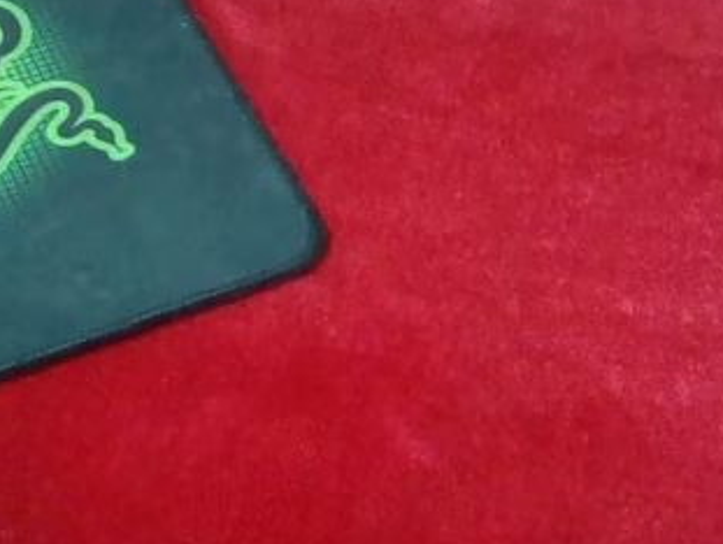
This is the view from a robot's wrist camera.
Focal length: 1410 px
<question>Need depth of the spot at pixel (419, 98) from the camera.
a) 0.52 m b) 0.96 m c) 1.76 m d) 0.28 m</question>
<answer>a</answer>
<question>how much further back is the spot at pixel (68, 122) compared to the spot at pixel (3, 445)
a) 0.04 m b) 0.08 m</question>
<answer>b</answer>
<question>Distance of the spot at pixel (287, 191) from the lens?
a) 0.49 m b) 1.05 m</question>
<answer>a</answer>
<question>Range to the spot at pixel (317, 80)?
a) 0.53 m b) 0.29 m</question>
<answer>a</answer>
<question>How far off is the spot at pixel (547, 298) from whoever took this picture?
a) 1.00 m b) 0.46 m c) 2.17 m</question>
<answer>b</answer>
